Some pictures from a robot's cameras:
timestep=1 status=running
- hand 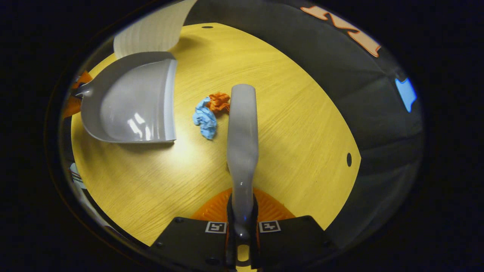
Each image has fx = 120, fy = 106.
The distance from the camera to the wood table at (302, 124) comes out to 20.2 cm.
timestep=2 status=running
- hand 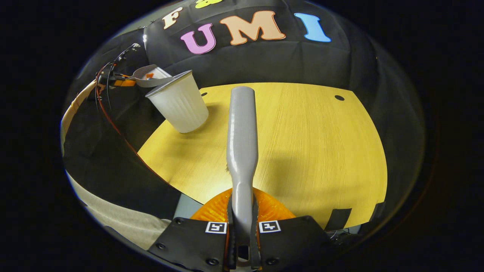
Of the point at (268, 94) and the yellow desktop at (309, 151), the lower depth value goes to the yellow desktop at (309, 151).
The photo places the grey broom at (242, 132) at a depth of 11.8 cm.
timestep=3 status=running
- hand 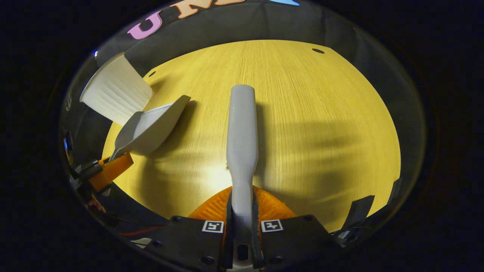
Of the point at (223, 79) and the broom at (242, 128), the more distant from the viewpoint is the point at (223, 79).
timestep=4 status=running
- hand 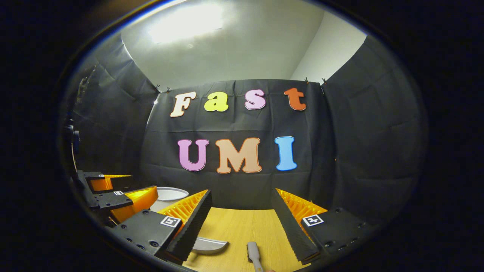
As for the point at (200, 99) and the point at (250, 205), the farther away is the point at (200, 99).
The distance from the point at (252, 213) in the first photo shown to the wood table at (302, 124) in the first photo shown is 18.7 cm.
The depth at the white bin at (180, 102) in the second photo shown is 34.7 cm.
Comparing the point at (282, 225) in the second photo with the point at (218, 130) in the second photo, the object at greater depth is the point at (218, 130) in the second photo.
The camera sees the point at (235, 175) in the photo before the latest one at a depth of 10.5 cm.
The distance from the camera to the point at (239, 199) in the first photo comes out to 9.5 cm.
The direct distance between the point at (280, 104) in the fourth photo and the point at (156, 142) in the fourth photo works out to 97.1 cm.
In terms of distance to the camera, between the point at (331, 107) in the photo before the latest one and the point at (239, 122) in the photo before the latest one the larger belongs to the point at (331, 107) in the photo before the latest one.
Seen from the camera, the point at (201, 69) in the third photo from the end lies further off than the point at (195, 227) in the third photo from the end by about 58.2 cm.
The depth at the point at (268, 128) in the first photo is 17.5 cm.
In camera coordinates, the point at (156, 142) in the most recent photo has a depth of 82.5 cm.
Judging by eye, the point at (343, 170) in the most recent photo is 54.0 cm from the camera.
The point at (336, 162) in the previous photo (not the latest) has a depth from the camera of 14.1 cm.
